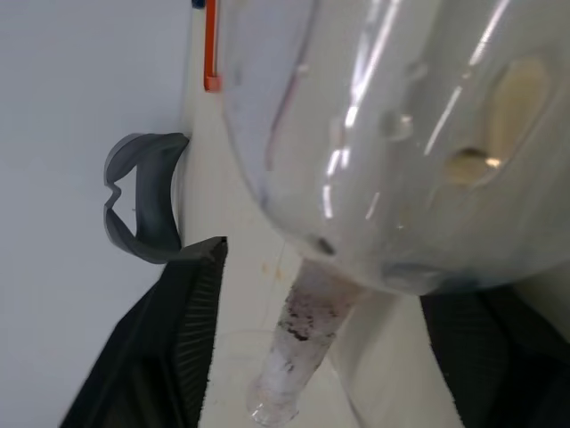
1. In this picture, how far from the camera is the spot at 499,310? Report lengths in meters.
I'd estimate 0.067 meters.
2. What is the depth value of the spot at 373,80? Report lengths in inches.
Somewhere near 3.5 inches.
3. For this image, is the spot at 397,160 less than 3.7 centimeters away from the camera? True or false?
False
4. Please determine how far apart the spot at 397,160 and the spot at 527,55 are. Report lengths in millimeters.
32 millimeters or so.
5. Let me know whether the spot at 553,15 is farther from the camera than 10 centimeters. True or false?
False
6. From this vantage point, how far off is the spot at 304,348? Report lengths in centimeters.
The depth is 11.1 centimeters.
